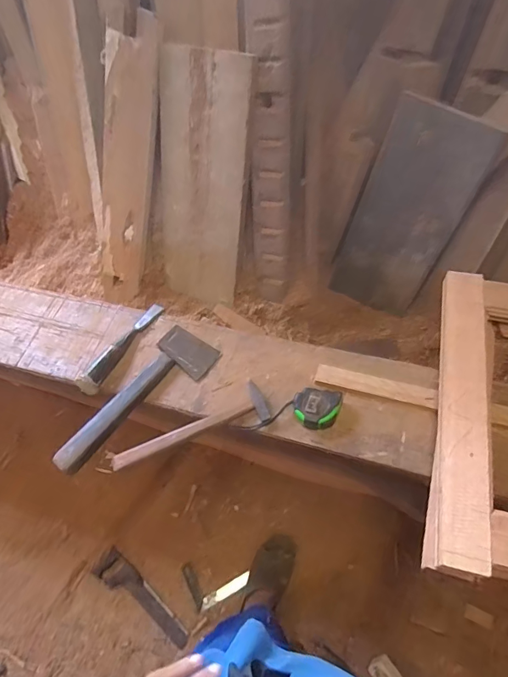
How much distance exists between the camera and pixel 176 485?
138.0 cm

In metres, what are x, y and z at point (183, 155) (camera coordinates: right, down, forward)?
(-0.203, -0.526, 1.231)

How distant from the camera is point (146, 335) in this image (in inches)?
35.16

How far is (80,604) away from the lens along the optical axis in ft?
4.046

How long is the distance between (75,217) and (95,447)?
1141mm

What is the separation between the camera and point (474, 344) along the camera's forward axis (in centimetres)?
70.9

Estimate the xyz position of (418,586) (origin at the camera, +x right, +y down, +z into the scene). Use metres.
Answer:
(0.451, 0.678, 1.171)

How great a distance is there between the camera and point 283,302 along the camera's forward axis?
4.461ft

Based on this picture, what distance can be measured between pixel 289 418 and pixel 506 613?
93.1cm

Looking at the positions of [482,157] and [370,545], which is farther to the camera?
[370,545]

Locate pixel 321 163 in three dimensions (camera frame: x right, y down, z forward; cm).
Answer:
(21.3, -55.4, 135.6)

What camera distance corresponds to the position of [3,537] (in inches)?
52.85

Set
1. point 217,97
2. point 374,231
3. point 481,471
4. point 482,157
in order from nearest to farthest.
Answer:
point 481,471, point 482,157, point 217,97, point 374,231

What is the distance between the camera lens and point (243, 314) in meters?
1.408

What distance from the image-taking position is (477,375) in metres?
0.685

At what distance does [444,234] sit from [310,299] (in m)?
0.442

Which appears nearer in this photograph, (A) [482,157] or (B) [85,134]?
(A) [482,157]

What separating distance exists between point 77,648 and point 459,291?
1.329 metres

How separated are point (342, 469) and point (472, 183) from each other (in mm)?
869

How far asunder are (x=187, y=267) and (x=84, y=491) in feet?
2.658

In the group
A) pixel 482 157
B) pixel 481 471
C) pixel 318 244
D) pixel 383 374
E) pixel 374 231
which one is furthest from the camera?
pixel 318 244

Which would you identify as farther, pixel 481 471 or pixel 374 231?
pixel 374 231

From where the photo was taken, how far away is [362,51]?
1228 mm
